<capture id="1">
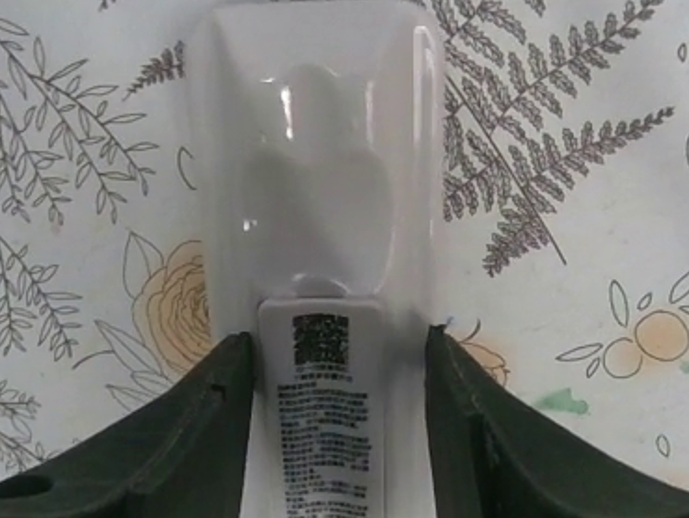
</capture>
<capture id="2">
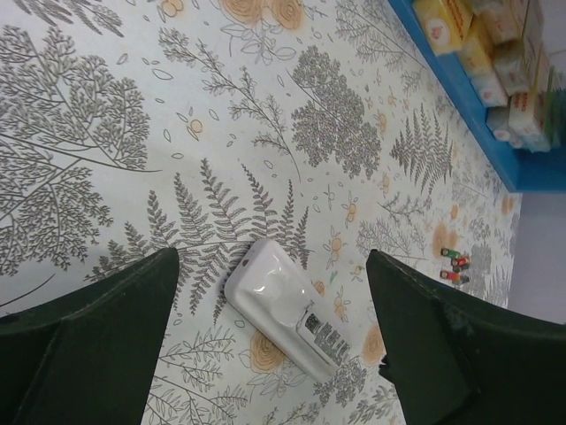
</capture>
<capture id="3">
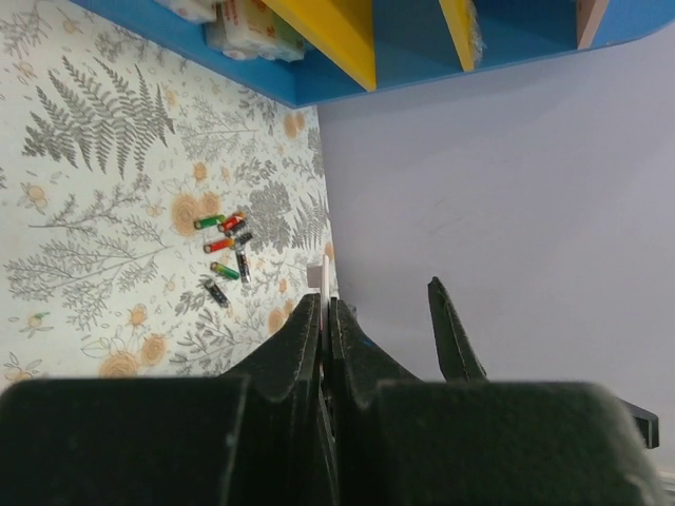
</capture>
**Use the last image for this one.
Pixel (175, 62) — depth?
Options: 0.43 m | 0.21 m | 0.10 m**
0.43 m

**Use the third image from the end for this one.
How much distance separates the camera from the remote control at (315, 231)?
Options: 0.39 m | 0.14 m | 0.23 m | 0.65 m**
0.14 m

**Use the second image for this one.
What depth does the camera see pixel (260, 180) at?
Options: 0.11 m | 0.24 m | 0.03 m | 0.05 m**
0.24 m

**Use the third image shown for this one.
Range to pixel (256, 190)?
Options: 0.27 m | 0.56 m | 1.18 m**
0.56 m

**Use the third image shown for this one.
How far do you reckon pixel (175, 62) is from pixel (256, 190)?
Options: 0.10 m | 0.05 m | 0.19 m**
0.19 m

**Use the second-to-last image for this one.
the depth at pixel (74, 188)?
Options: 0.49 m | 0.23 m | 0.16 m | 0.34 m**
0.16 m

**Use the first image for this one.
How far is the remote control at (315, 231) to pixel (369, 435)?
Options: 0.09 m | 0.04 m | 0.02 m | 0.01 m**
0.04 m

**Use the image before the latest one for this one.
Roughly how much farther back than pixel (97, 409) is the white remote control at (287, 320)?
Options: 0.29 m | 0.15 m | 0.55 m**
0.15 m

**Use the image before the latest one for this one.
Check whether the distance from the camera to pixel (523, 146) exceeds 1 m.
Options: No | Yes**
No

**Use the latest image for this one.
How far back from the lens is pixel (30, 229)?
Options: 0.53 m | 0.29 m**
0.29 m

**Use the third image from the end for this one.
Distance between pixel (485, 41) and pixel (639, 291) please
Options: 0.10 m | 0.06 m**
0.06 m

